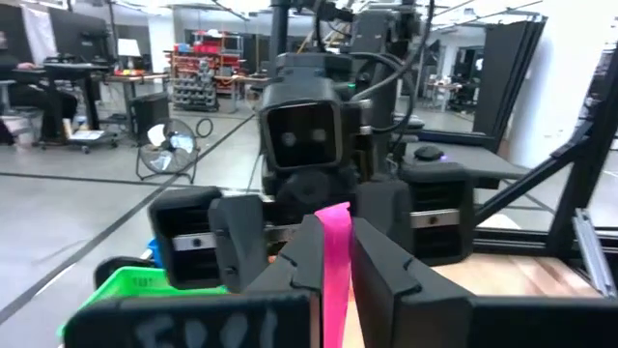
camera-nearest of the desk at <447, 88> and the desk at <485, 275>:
The desk at <485, 275>
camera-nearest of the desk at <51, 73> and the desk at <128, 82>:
The desk at <51, 73>
